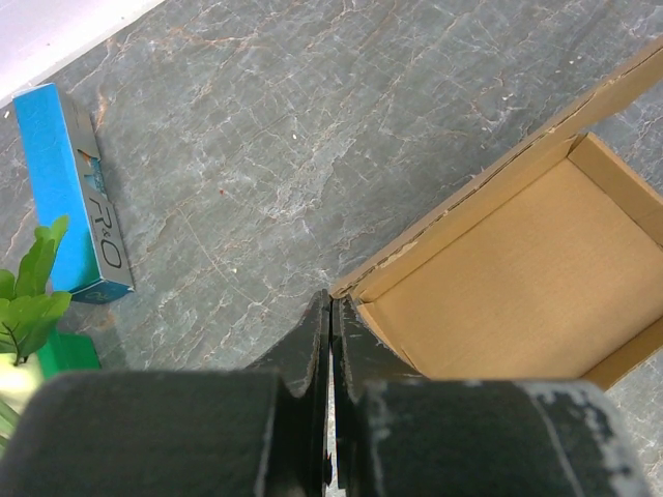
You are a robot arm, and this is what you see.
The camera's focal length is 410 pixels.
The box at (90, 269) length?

Roughly 192 mm

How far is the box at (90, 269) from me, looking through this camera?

Roughly 307 mm

